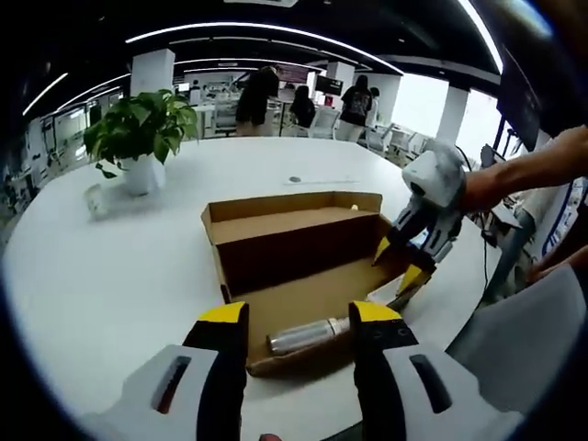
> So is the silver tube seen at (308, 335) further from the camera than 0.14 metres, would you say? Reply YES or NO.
YES.
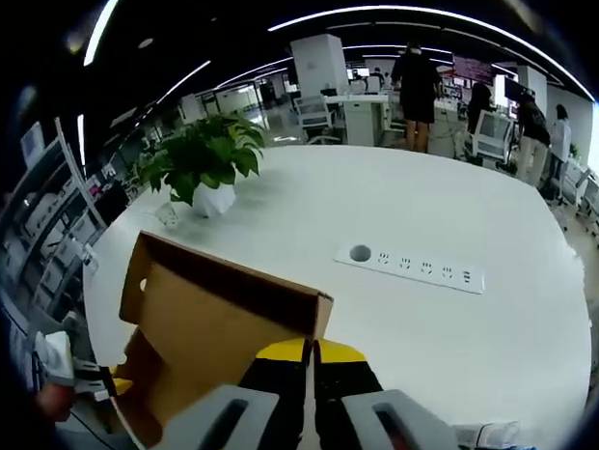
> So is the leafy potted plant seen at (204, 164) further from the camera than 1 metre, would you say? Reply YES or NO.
NO.
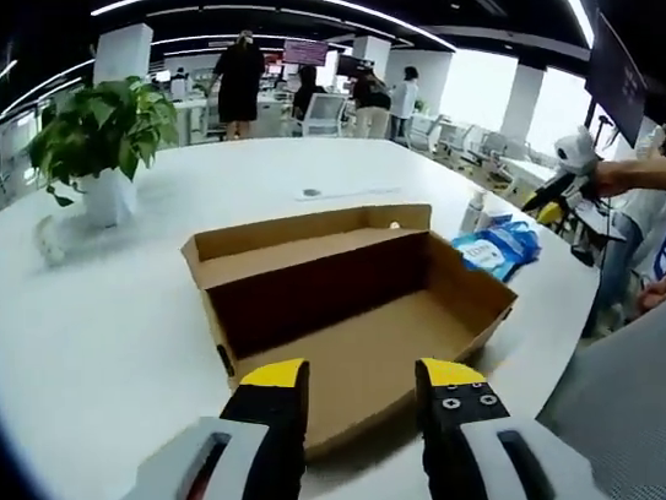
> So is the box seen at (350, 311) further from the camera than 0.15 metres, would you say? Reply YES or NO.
YES.
